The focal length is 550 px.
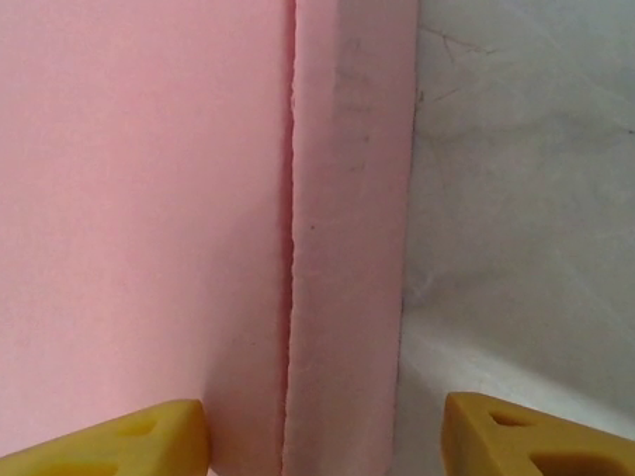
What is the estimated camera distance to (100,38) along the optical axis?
92mm

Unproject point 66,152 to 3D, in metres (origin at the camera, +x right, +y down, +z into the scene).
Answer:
(-0.046, -0.016, 0.101)

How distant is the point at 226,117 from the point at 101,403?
0.208 feet

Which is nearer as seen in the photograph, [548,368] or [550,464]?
[550,464]

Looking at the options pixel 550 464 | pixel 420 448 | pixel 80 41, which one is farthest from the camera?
pixel 420 448

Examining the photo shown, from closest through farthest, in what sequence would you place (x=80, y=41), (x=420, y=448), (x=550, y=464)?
(x=550, y=464) < (x=80, y=41) < (x=420, y=448)

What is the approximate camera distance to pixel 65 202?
10.3 centimetres

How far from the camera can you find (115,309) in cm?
10.1

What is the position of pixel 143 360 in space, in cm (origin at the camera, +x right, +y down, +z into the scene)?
(-3.1, 2.2, 10.0)

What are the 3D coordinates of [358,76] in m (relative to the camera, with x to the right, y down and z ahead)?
(0.006, -0.025, 0.084)

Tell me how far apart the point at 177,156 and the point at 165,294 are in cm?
2.4

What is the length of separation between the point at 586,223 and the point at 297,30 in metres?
0.06

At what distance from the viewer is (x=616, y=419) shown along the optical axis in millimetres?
100

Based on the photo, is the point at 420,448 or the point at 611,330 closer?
the point at 611,330

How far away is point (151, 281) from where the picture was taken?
0.10 m

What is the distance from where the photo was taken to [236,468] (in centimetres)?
9.3

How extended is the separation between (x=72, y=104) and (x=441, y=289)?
7.9cm

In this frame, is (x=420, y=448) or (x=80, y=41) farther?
(x=420, y=448)

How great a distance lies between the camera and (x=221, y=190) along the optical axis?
0.280 feet

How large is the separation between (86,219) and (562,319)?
9.0cm

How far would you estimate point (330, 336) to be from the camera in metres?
0.09

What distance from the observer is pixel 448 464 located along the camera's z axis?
9.2 centimetres

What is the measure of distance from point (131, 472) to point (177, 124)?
51 millimetres
